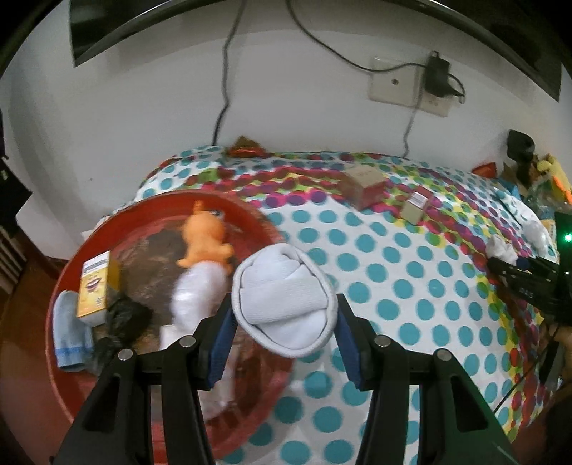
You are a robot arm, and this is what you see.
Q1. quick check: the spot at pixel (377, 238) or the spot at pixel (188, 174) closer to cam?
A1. The closer one is the spot at pixel (377, 238).

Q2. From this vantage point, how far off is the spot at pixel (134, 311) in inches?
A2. I'd say 6.6 inches.

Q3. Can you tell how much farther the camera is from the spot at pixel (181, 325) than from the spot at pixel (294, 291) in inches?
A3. Estimated 2.6 inches.

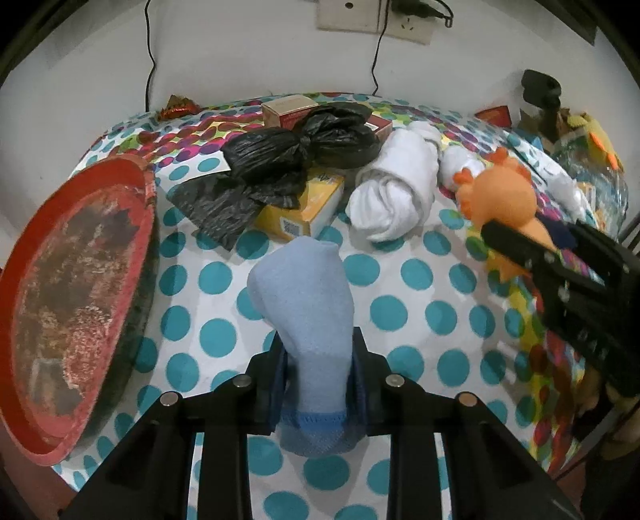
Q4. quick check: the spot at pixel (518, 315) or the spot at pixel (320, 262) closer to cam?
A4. The closer one is the spot at pixel (320, 262).

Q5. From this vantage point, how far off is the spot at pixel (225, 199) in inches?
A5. I'd say 5.5 inches.

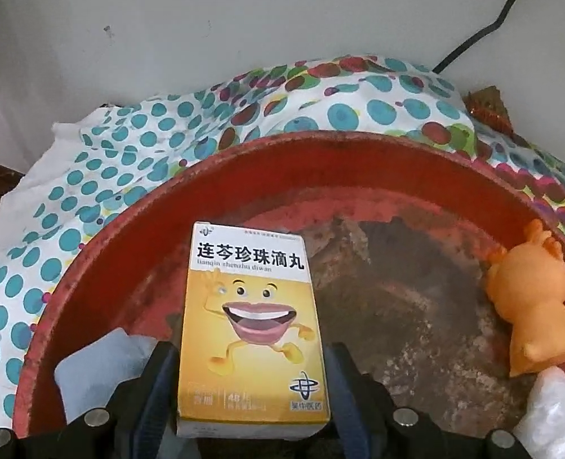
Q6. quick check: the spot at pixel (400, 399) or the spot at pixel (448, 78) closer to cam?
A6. The closer one is the spot at pixel (400, 399).

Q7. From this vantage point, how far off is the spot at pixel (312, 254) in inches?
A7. I'd say 7.5 inches.

